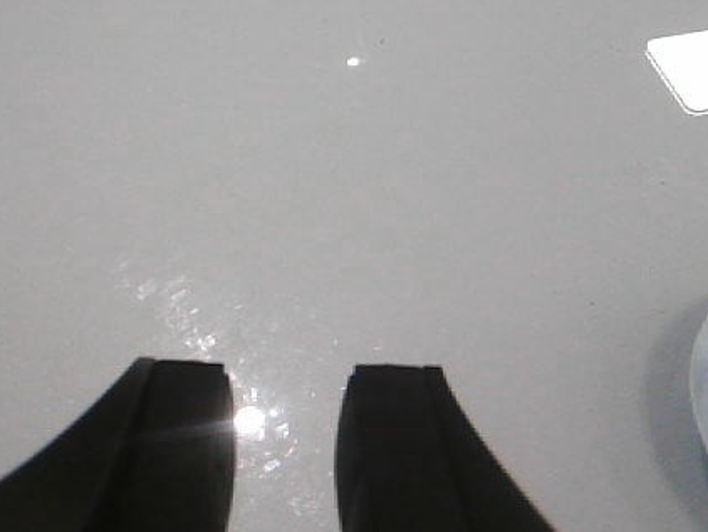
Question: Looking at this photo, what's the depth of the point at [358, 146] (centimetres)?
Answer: That's 54.9 cm.

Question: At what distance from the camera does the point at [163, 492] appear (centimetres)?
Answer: It's roughly 8.8 cm from the lens.

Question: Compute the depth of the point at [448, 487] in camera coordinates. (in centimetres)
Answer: Its depth is about 9.1 cm.

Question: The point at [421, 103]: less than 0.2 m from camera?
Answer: no

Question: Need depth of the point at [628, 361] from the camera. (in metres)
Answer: Close to 0.436 m.

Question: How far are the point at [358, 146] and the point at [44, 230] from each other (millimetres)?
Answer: The distance is about 211 mm.

